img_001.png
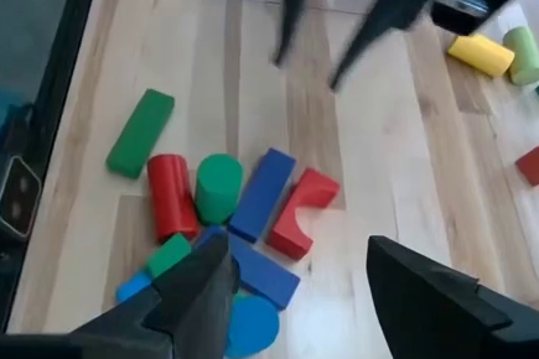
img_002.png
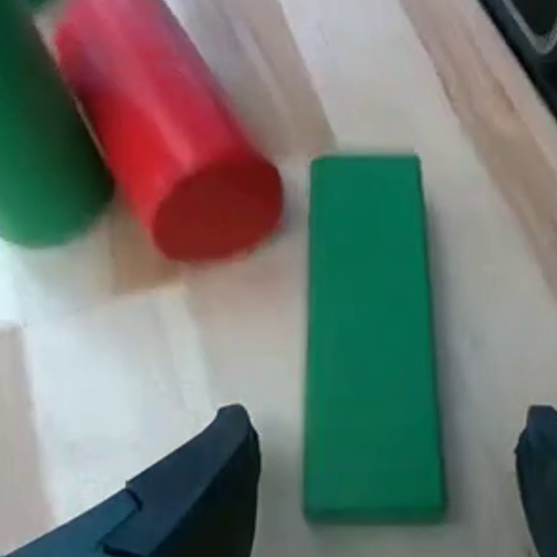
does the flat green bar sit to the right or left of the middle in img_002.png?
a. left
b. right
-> b
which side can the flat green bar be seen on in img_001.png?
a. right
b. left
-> b
